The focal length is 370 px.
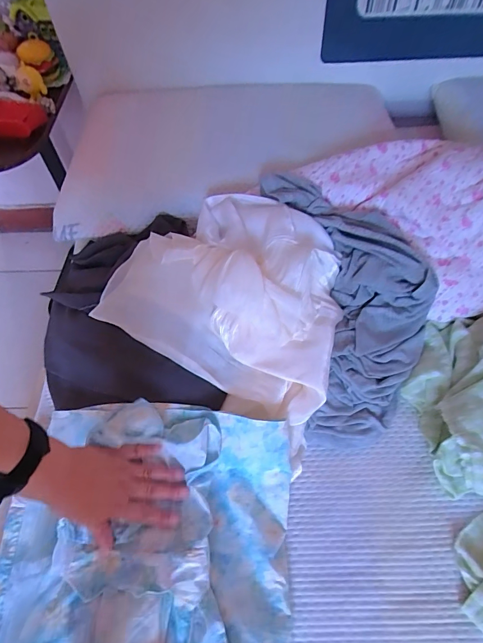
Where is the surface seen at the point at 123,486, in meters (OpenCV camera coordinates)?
(-0.149, 0.208, 0.471)

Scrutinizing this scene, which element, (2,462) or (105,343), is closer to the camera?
(2,462)

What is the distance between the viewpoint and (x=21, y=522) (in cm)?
51.1

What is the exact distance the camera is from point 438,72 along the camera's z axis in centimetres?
84.0

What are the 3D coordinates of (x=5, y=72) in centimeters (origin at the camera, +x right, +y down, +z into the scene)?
(-53.0, -56.0, 84.0)

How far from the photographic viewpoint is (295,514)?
20.42 inches

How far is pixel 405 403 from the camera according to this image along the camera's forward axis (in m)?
0.58

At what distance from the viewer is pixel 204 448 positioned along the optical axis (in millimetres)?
510

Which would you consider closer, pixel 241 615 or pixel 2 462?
pixel 2 462

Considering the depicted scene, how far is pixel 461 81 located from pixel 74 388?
103.1 cm

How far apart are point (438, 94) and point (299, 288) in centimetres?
69.8

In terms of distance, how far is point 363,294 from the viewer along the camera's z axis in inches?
23.20

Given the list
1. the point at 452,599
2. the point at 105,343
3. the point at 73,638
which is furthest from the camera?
the point at 105,343

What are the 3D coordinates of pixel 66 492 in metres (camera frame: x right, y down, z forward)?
(-0.200, 0.195, 0.428)

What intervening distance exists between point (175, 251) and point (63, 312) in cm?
23.3

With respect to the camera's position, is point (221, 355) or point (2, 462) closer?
point (2, 462)

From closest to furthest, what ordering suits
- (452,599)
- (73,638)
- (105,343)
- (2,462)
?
(2,462) → (73,638) → (452,599) → (105,343)

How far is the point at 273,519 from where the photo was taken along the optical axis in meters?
0.51

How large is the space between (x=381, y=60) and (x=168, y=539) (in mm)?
1031

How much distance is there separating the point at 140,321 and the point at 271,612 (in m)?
0.42

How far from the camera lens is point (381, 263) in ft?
1.87

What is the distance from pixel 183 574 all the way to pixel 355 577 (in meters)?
0.22

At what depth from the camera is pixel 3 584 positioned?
0.47 metres
